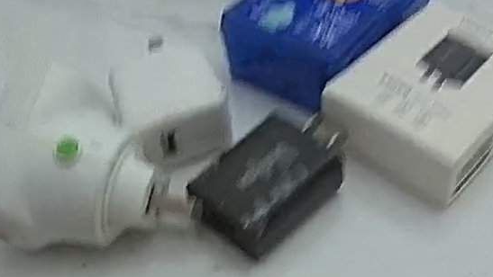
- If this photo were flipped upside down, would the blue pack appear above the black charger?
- No
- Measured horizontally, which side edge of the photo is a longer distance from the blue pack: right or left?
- Left
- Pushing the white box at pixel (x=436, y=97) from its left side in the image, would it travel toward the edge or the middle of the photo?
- The edge
